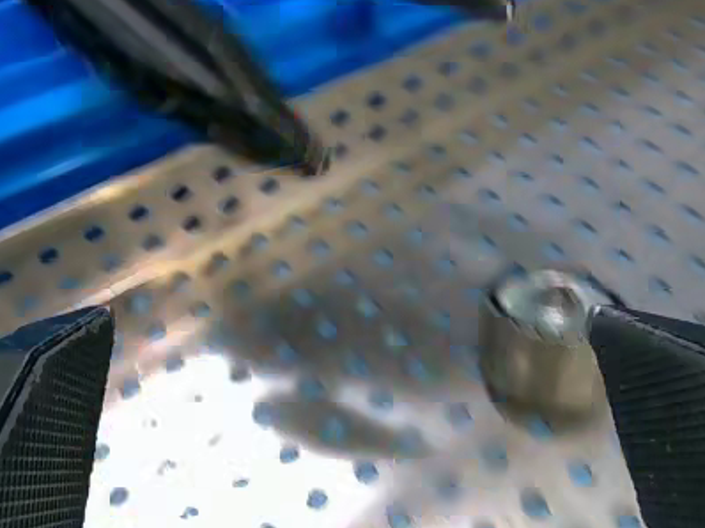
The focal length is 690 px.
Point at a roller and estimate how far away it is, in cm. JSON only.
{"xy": [544, 339], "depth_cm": 16.7}
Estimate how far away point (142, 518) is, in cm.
18.0
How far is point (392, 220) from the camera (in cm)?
23.4
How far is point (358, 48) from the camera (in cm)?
23.8
